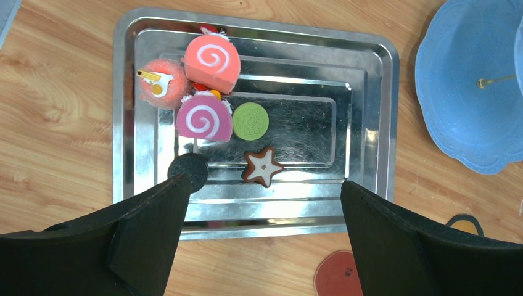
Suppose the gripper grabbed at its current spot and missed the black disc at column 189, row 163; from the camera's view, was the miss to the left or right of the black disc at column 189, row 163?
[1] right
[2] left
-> [1] right
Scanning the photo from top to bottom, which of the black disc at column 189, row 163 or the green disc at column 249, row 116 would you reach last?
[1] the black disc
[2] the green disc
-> [1] the black disc
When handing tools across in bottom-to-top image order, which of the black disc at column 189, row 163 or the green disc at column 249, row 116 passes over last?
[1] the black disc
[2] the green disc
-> [2] the green disc
